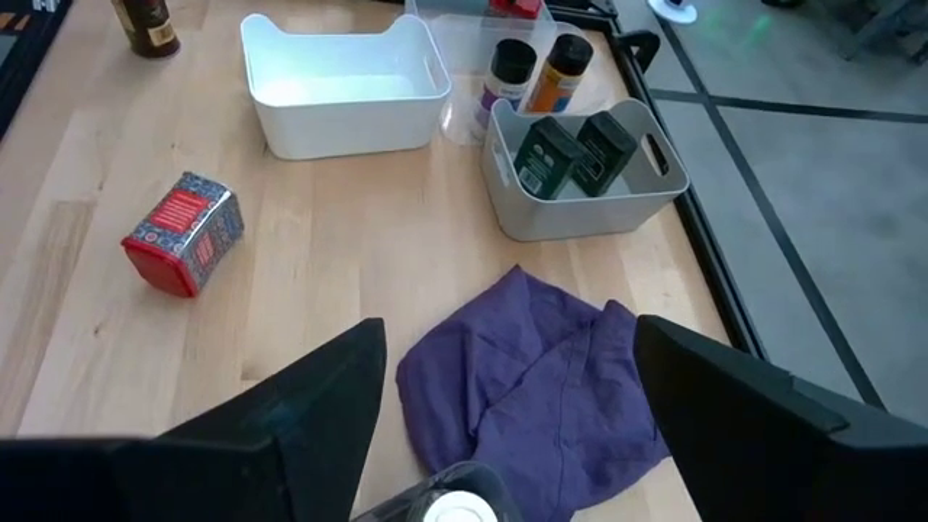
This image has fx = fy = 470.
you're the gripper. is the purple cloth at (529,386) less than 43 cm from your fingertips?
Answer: Yes
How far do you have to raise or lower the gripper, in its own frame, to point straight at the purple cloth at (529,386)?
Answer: Down: 18.8 cm
